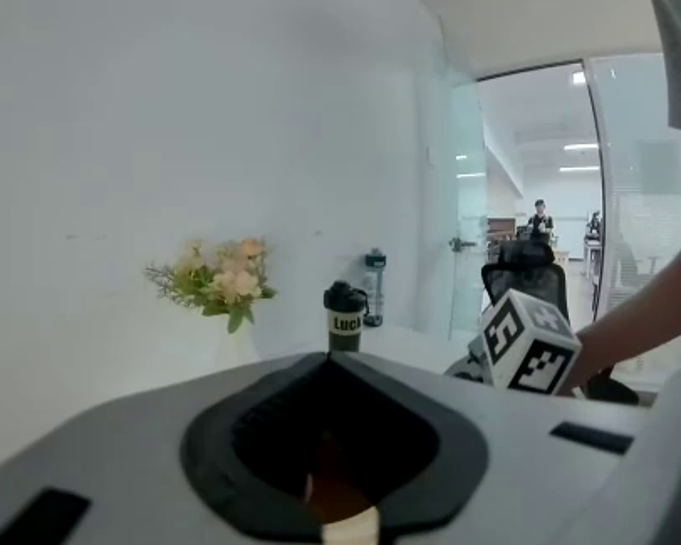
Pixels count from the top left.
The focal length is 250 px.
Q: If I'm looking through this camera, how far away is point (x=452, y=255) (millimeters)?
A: 1398
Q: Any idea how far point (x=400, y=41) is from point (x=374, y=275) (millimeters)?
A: 1029
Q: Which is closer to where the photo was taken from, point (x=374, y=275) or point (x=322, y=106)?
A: point (x=322, y=106)
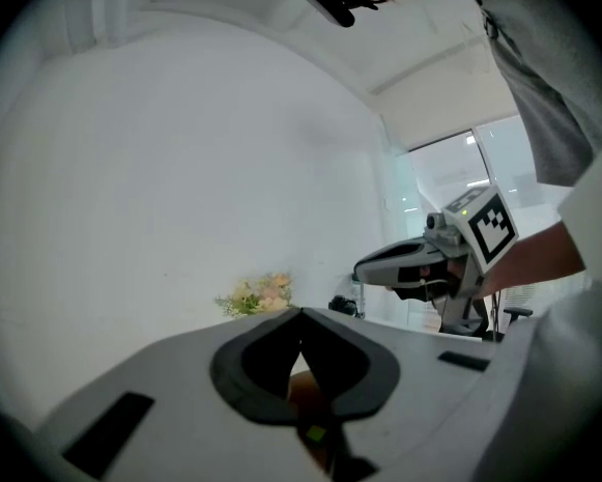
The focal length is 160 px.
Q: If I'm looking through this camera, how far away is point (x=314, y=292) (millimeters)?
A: 620
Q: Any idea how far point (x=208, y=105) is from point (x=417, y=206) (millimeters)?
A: 2109
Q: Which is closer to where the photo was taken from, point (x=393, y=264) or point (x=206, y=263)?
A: point (x=393, y=264)
